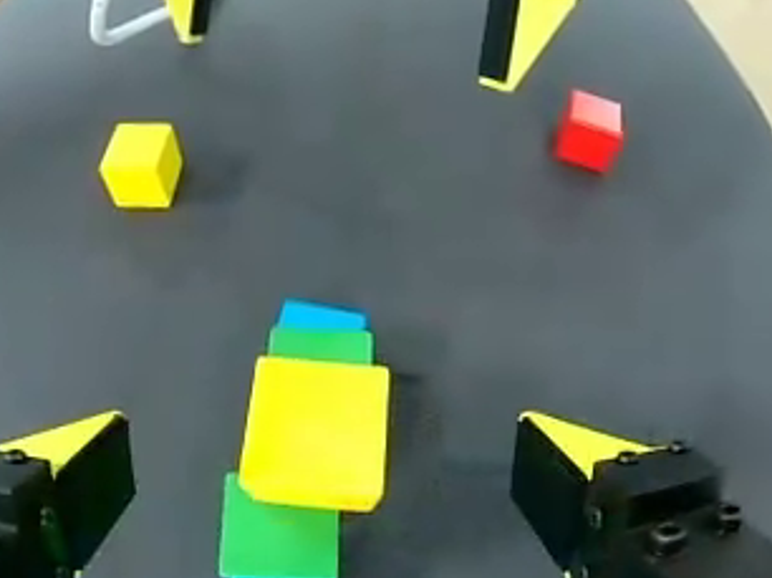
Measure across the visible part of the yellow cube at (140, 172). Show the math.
True size ≈ 4.1 cm
Endpoints: (140, 124), (140, 208)
Size in the image = 208 - 124 = 84 px
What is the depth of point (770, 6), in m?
2.16
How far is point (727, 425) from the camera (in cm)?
18.6
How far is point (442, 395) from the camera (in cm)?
20.1
